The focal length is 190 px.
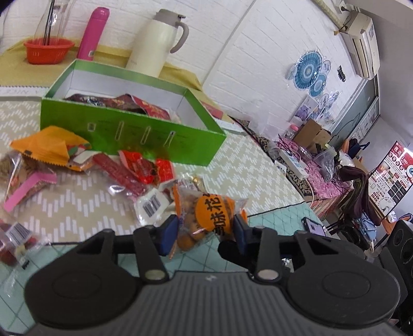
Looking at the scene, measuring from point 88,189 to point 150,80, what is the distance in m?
0.29

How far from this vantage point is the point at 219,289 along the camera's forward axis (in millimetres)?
53

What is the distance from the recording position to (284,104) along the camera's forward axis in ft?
3.99

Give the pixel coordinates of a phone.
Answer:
[313,228]

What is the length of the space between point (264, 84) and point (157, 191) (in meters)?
1.01

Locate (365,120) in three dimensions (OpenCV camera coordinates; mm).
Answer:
(2516, -840, 2332)

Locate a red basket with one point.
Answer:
(47, 50)

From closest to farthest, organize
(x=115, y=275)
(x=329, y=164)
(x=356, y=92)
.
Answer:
(x=115, y=275) → (x=329, y=164) → (x=356, y=92)

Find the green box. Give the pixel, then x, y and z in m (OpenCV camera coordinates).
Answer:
(128, 128), at (-0.105, -0.054, 0.222)

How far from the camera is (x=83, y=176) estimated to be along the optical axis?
0.19 m

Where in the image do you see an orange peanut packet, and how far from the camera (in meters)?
[208,211], 0.144 meters

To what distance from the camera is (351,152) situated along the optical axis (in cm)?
238.9

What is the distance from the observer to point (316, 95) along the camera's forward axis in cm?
132.5

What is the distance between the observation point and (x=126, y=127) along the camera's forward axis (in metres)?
0.22

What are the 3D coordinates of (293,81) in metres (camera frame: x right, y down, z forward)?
(0.528, -0.591, 1.088)

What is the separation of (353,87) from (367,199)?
1.22 metres

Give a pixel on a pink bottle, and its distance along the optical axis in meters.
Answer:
(93, 34), 0.387 meters

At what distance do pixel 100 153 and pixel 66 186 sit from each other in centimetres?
5.8

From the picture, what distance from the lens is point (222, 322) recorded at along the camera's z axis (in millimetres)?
39

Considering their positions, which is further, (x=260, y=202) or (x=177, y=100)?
(x=177, y=100)

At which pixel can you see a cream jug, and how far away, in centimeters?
[160, 41], 50.4 centimeters

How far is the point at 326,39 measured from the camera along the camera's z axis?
91.5 centimetres

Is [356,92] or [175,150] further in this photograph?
[356,92]
